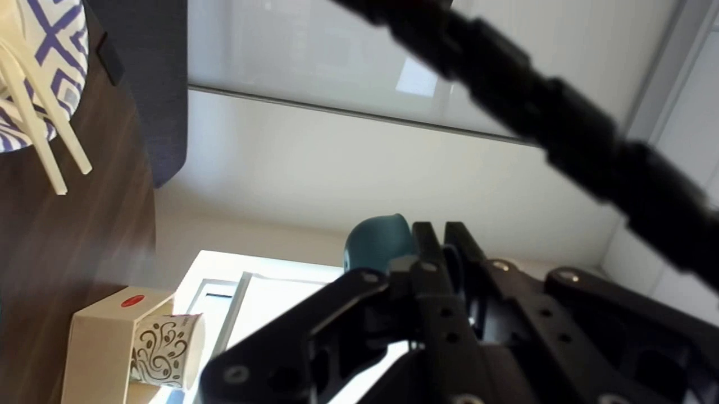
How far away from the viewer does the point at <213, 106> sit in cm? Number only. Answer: 173
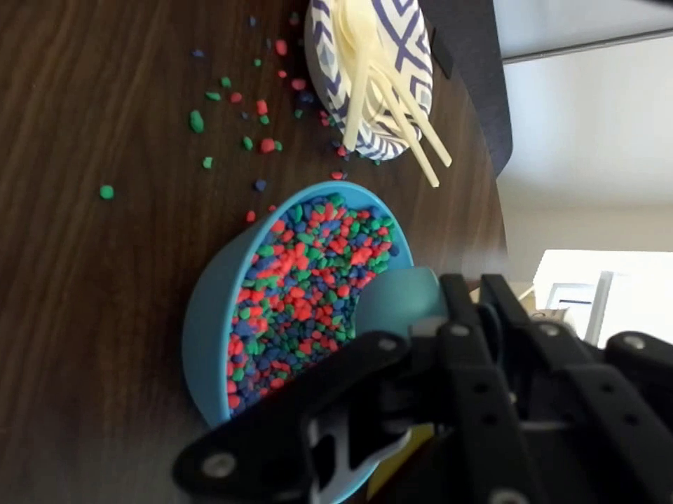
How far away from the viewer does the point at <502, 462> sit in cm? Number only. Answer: 7
